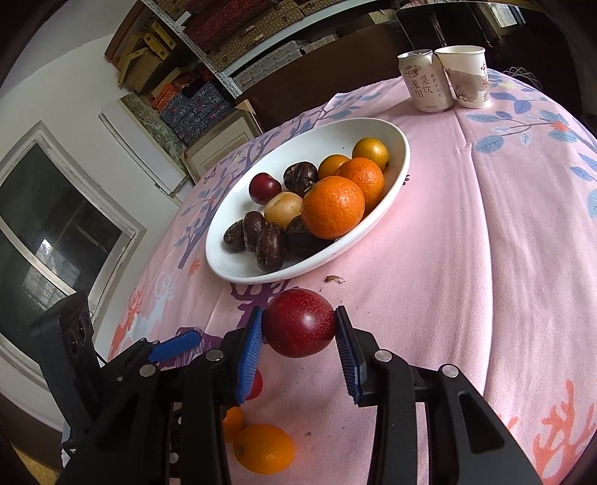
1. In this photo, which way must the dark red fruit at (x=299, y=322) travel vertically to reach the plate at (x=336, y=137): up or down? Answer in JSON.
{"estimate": "up"}
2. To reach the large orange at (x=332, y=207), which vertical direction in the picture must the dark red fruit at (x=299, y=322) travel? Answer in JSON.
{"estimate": "up"}
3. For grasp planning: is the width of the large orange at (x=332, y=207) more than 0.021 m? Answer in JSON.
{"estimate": true}
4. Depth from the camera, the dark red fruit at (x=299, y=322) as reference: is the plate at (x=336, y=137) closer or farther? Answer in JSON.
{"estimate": "farther"}
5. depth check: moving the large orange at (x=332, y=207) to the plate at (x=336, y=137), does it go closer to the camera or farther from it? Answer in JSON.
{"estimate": "farther"}
